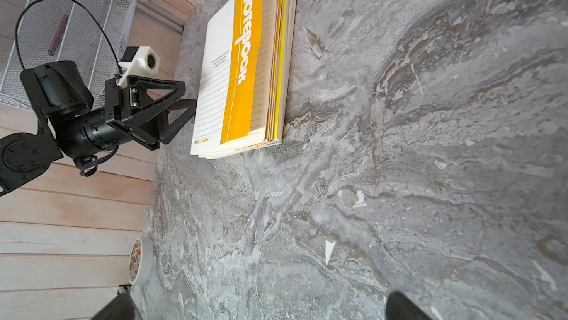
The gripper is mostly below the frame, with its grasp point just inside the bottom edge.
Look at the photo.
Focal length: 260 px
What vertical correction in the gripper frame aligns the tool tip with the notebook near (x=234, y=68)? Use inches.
up by 1.4 in
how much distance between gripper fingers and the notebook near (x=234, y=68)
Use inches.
12.2 in
